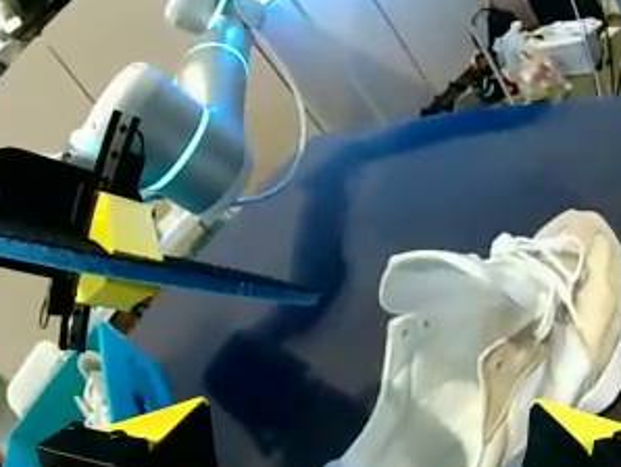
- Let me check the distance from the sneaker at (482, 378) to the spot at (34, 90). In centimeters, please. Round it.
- It comes to 240 centimeters.
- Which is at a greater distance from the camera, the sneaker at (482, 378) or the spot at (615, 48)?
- The spot at (615, 48), I'd say.
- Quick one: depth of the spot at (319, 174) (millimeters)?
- It's roughly 902 millimeters from the lens.
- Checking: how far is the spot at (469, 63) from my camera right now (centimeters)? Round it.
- Maybe 276 centimeters.
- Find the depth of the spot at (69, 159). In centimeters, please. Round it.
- Depth: 30 centimeters.
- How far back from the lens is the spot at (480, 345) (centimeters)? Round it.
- The spot at (480, 345) sits about 24 centimeters away.
